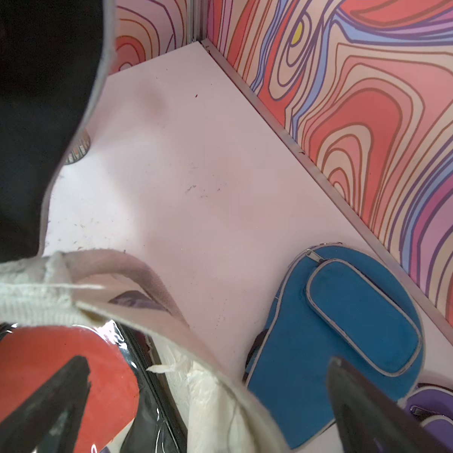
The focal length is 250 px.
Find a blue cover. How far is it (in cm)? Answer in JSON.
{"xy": [344, 312], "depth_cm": 34.2}
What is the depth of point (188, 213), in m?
0.424
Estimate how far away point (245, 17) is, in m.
0.495
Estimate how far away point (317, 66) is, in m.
0.417
